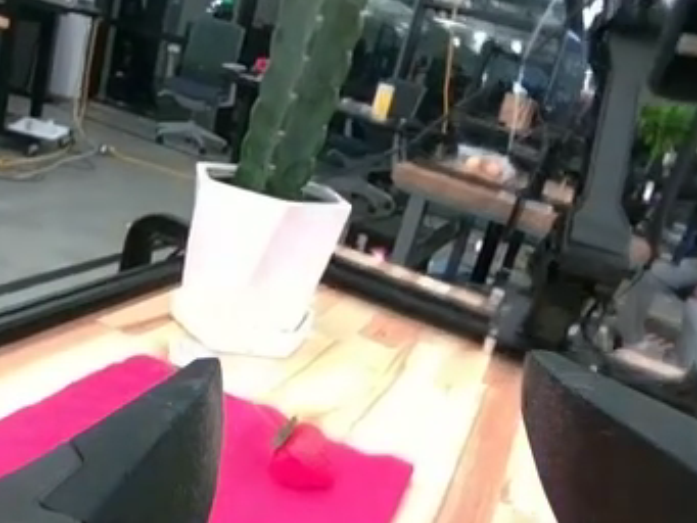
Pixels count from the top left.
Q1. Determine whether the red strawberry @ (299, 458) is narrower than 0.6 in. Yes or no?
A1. no

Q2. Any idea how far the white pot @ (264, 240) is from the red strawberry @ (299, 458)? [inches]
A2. 7.6 in

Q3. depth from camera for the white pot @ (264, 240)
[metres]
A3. 0.538 m

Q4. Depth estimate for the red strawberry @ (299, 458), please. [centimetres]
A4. 40.8 cm

